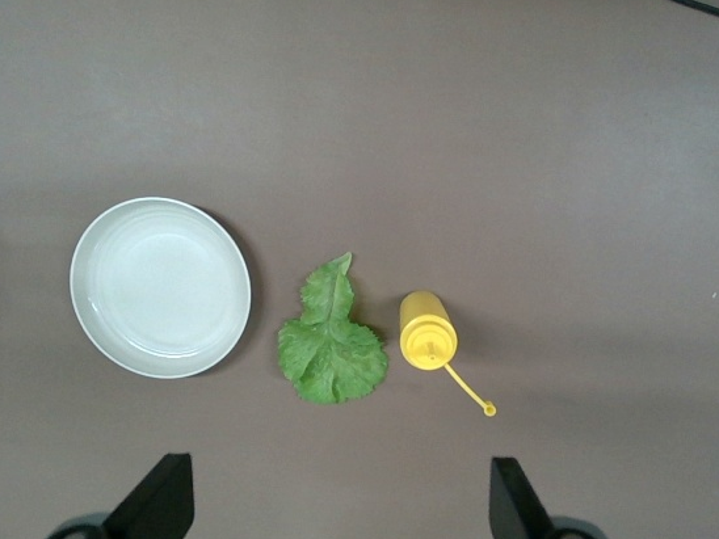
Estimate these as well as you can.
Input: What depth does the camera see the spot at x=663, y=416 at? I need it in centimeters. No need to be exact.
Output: 55
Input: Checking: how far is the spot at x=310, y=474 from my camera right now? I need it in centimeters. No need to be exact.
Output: 60
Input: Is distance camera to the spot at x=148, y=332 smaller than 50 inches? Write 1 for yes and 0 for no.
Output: 1
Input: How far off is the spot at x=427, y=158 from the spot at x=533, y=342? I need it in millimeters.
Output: 234
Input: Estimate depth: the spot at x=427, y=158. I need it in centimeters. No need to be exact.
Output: 54
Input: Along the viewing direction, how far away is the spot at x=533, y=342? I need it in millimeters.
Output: 554
